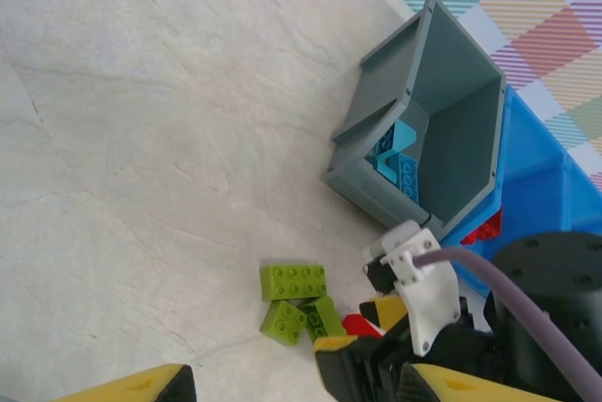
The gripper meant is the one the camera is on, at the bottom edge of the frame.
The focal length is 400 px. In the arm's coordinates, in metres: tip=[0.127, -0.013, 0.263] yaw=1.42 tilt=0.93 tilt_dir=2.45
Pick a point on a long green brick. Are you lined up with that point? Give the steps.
Long green brick: at (283, 281)
Spot straight below the gripper: (101, 368)
Offset right in the picture: about 0.143 m
Offset up in the picture: about 0.075 m
Picture right, in the arm's axes = (cos(yaw), sin(yaw)) = (cos(1.42), sin(1.42)) = (0.150, 0.989)
Picture up, in the arm's axes = (-sin(yaw), cos(yaw)) = (-0.989, 0.150)
Move = offset right * picture right + offset up * picture up = 0.143 * (0.150, 0.989) + 0.075 * (-0.989, 0.150) = (-0.053, 0.153) m
Goal = tip + move = (0.127, -0.013) + (-0.053, 0.153) = (0.074, 0.140) m
Length of the move = sqrt((-0.053)^2 + 0.153^2) = 0.162 m
Lined up (within 0.02 m)? 0.162 >= 0.02, so no
